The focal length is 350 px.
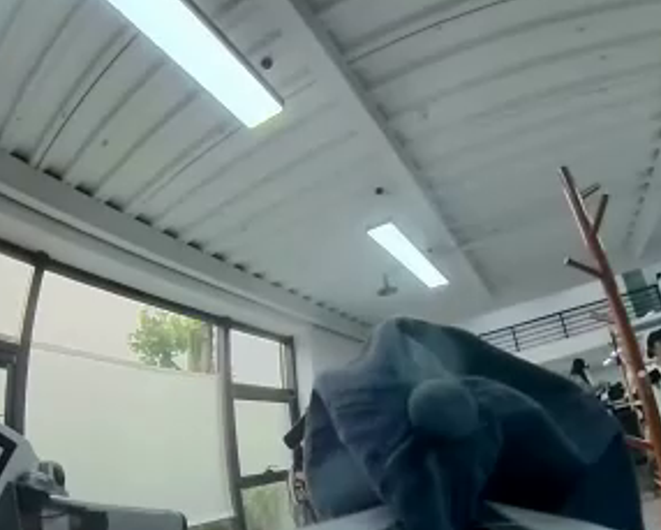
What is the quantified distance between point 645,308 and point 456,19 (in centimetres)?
529.4

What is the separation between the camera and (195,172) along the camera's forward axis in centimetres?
235.0

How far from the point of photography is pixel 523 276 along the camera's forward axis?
3872 millimetres

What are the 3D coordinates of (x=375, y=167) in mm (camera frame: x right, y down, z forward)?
(275, -648, 2357)

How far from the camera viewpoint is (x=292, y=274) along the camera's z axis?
3.58 m

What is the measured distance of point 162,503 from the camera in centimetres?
250.2

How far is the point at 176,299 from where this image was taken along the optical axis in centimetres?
321.8

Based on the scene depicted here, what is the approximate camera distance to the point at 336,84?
164.8 cm

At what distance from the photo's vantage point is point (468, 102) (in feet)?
6.15

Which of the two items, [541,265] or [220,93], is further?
[541,265]

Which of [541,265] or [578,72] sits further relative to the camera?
[541,265]

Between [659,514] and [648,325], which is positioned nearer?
[659,514]

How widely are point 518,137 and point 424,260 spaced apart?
1180 millimetres

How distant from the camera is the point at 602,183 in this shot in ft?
7.66

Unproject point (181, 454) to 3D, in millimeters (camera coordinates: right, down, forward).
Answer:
(-1348, 1496, 2797)

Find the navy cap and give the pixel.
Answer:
[465, 424]

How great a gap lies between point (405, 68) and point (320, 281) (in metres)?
2.35

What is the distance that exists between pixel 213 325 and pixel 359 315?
1863 millimetres
